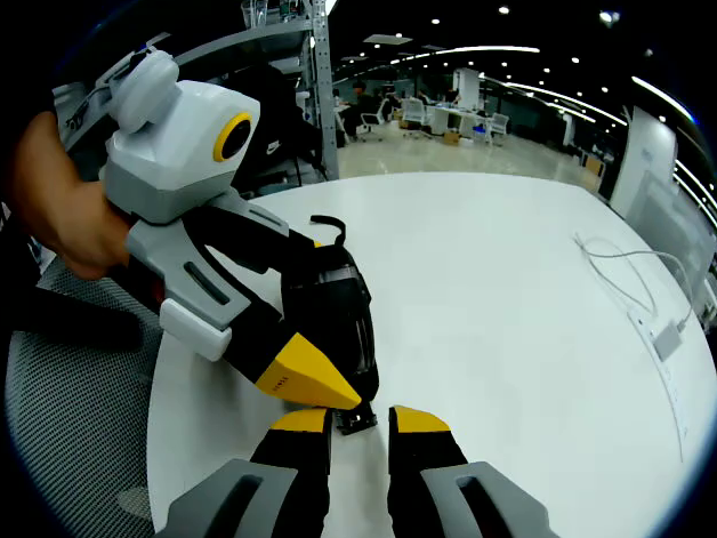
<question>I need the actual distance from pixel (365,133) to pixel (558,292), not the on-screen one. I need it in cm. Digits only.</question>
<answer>447.5</answer>
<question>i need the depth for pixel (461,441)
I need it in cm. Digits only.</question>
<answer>11.9</answer>
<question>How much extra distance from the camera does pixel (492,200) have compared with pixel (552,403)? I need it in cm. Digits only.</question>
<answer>23.6</answer>
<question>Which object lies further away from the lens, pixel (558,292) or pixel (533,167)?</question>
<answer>pixel (533,167)</answer>
